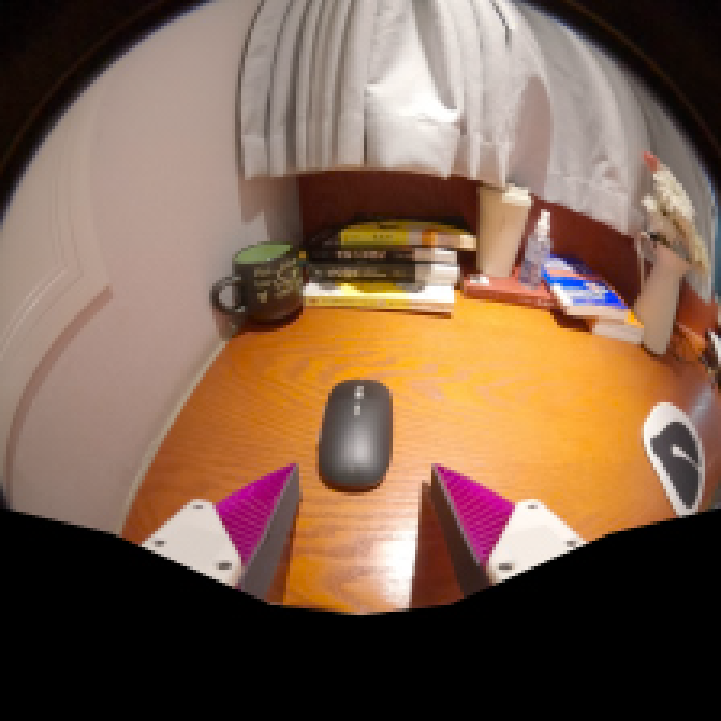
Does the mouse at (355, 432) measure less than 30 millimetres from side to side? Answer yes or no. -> no
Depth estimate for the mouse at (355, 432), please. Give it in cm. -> The mouse at (355, 432) has a depth from the camera of 21.1 centimetres.
